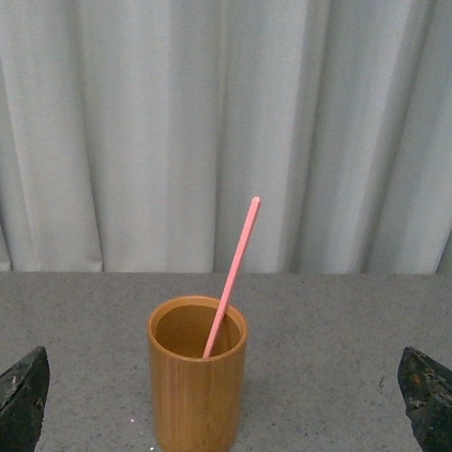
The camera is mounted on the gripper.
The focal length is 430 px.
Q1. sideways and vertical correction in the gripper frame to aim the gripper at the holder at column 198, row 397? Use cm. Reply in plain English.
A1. Aligning the claw with the holder at column 198, row 397 in the end effector's frame takes 0.6 centimeters right and 19.2 centimeters down.

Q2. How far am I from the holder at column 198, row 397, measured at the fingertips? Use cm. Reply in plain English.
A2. The straight-line distance between the gripper tips and the holder is 25.1 centimeters.

